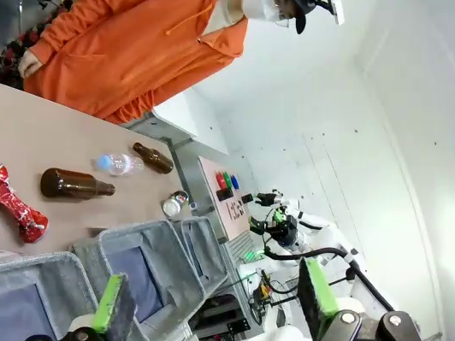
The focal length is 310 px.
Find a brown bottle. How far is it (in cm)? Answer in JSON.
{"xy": [58, 183], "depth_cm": 49.3}
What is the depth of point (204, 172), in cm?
213.0
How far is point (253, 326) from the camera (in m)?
1.989
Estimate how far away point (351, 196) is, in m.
3.467
